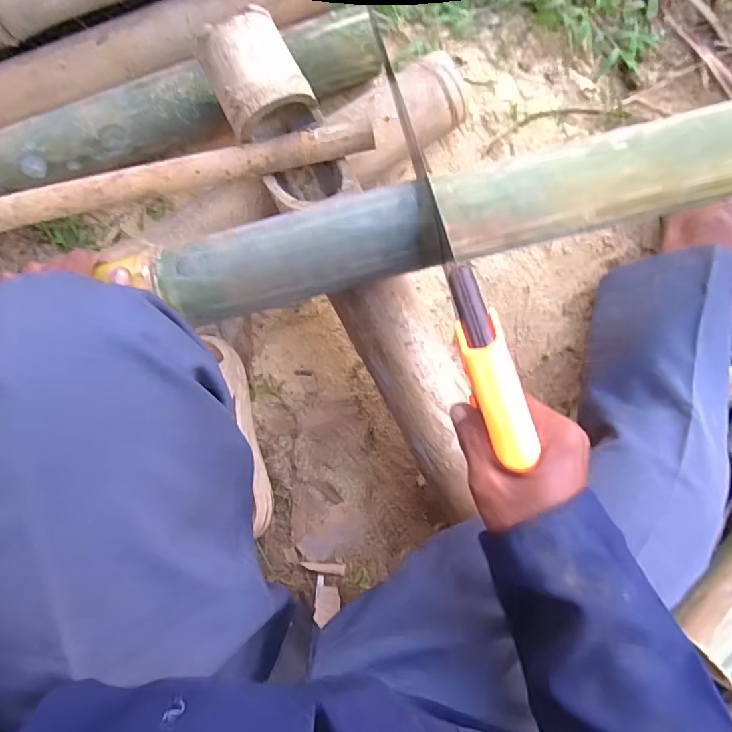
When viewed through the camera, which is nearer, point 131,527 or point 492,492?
point 131,527

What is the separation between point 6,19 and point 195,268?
1.176ft

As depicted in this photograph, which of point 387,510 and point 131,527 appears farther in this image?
point 387,510

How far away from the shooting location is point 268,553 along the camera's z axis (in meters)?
0.630

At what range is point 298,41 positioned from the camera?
1.801 feet

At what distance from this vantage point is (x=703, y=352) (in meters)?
0.477

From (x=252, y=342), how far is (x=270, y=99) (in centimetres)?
28.3

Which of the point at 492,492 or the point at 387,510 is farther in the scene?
the point at 387,510

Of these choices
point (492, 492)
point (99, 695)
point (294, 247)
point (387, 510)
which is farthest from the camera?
point (387, 510)

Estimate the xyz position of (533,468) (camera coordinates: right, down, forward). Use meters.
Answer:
(0.100, 0.062, 0.286)

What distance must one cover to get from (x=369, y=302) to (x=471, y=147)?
30.6 cm

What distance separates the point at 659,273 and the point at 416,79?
36.7 centimetres

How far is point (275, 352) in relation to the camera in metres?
0.623

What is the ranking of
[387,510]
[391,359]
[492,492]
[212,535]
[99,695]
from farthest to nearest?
[387,510]
[391,359]
[492,492]
[212,535]
[99,695]

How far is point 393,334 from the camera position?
502mm

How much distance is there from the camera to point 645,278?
1.922 ft

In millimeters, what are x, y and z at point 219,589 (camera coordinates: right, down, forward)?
(-84, 128, 267)

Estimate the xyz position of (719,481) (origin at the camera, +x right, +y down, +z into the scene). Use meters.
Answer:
(0.308, 0.101, 0.417)

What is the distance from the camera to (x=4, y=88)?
1.761 feet

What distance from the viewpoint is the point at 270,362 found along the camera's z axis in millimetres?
624

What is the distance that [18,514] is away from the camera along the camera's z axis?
0.196 metres

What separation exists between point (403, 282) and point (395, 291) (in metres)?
0.015

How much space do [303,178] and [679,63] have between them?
56.2cm
